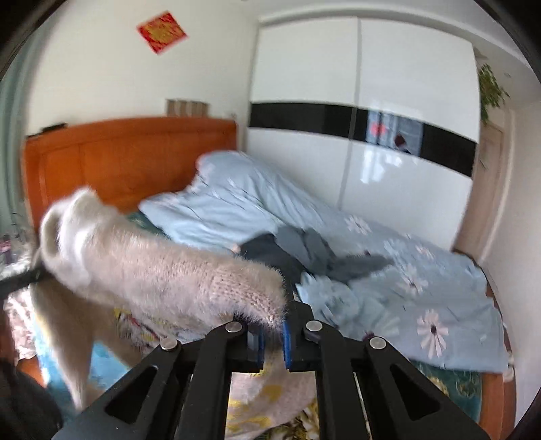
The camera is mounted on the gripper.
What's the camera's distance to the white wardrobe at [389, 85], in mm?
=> 984 millimetres
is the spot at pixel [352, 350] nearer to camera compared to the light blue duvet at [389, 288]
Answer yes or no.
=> yes
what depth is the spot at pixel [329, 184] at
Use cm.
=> 153 centimetres
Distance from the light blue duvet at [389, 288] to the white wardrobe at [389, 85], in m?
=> 1.33 metres
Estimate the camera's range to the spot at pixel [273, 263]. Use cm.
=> 54 centimetres
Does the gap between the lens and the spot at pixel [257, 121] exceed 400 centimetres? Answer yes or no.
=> no
